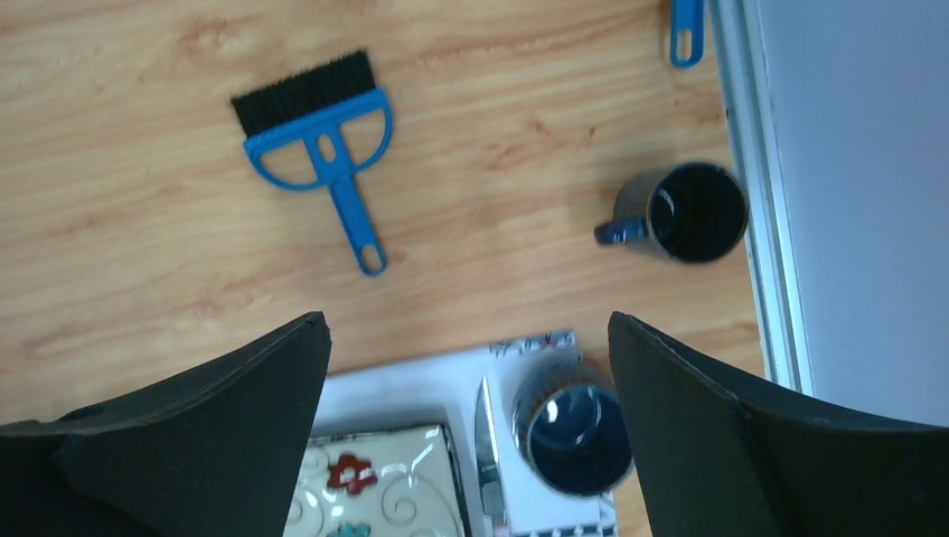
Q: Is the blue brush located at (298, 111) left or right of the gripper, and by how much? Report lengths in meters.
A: Left: 0.118 m.
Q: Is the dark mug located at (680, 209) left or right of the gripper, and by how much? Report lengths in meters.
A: Right: 0.155 m.
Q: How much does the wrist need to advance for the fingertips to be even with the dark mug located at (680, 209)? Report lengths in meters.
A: About 0.167 m.
